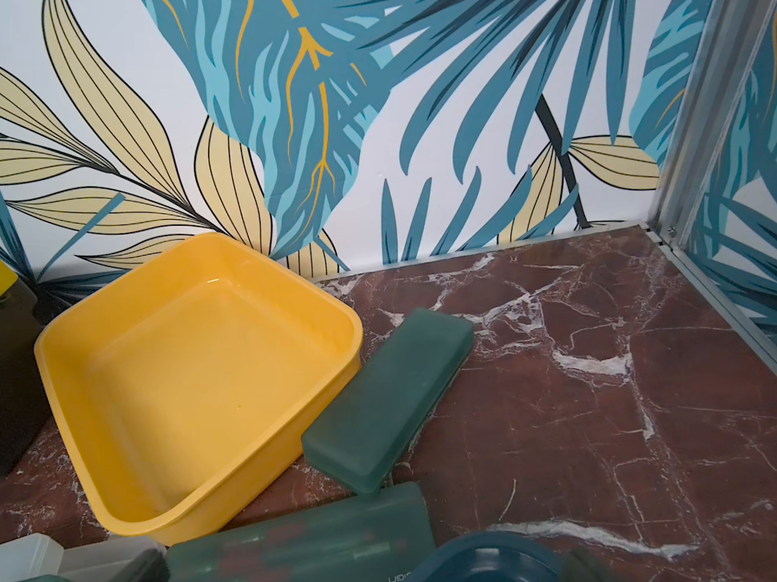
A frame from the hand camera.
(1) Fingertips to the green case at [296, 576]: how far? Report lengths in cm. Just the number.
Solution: 20.9
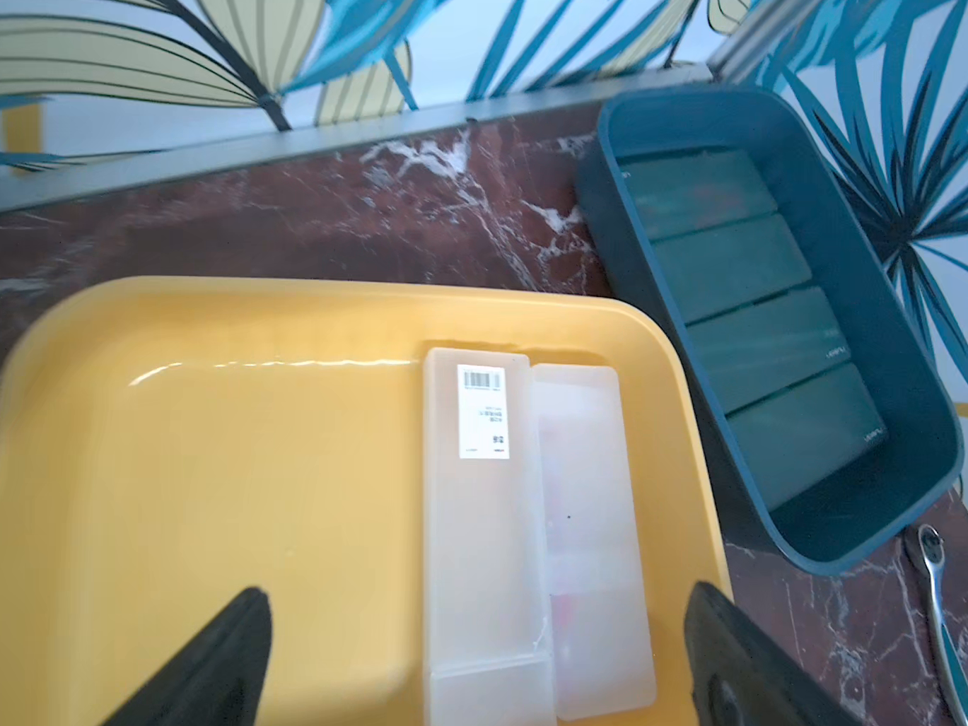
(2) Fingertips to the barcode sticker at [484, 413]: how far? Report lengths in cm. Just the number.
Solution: 20.0
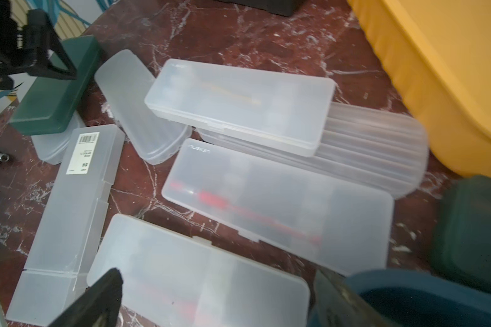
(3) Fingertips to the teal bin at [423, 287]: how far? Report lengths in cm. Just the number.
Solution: 10.6
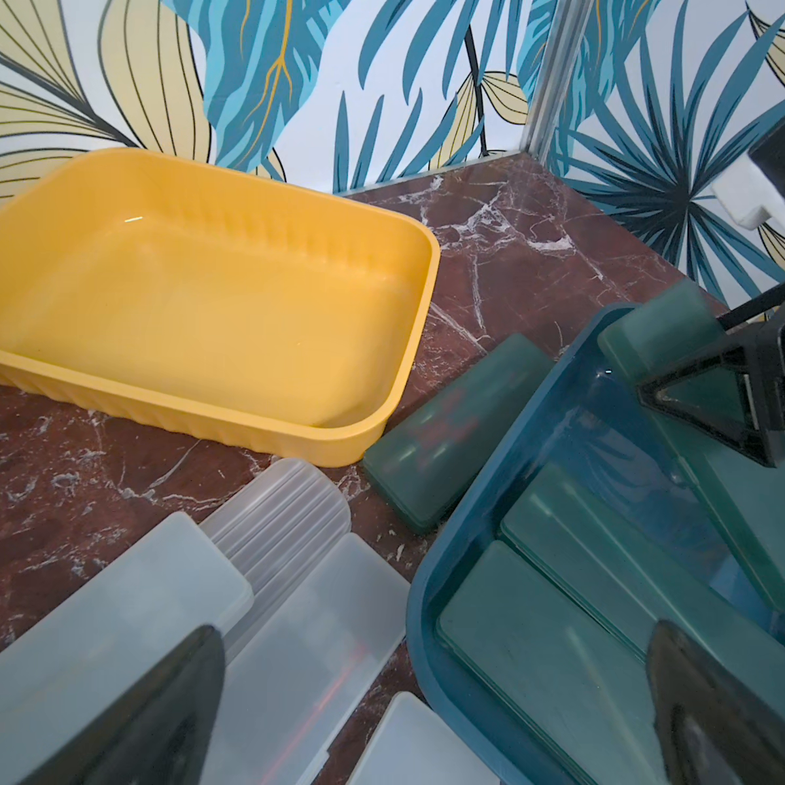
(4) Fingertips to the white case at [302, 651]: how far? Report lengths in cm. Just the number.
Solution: 20.1
